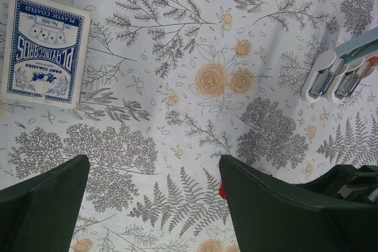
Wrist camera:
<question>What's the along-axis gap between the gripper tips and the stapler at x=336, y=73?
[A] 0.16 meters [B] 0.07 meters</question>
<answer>A</answer>
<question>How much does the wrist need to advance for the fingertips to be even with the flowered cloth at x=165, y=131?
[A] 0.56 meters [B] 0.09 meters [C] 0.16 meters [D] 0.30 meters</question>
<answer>B</answer>
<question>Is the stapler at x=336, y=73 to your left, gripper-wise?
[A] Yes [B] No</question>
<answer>B</answer>
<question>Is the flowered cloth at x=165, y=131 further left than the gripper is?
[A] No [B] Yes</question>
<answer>A</answer>
